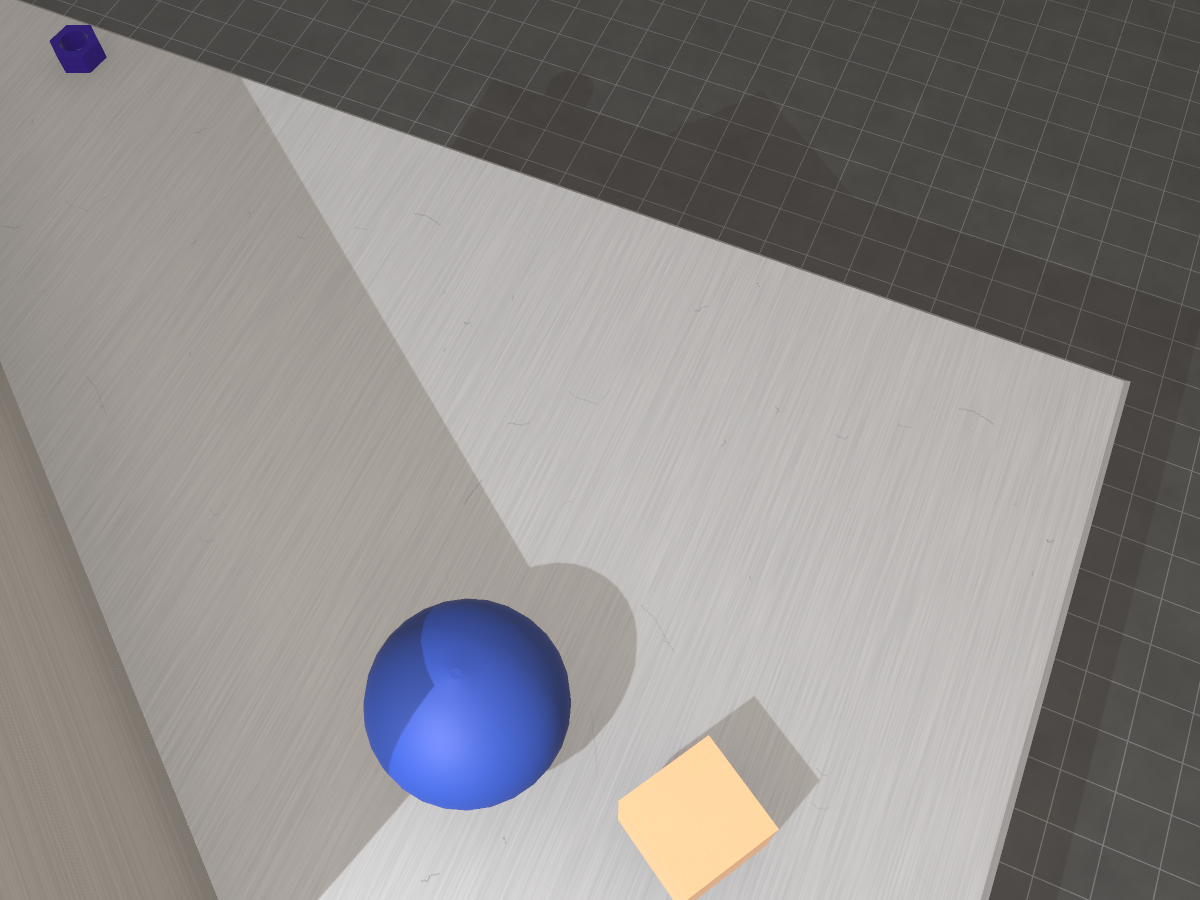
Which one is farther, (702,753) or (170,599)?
(170,599)

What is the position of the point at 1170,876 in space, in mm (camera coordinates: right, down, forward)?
(544, 406, 1116)

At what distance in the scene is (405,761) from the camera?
0.226m

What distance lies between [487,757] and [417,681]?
2.0cm

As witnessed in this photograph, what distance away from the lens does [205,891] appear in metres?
0.241

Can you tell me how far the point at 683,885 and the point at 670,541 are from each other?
84mm

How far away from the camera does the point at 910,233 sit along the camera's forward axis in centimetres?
145.8

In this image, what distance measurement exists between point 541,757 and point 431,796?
0.90 inches

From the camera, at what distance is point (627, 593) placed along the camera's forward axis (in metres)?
0.277

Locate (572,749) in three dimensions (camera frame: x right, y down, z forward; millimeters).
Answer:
(-6, 67, 260)

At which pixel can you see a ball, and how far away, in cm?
(467, 704), 22.3 cm

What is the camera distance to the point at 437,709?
223mm

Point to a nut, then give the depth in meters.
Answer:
(74, 42), 0.355 meters

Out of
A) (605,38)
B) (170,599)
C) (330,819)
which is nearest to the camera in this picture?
(330,819)

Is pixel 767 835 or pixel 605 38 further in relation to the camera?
pixel 605 38

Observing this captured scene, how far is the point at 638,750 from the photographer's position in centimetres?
26.0

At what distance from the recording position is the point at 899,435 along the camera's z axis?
295 mm

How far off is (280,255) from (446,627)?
0.139m

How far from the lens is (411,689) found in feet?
0.739
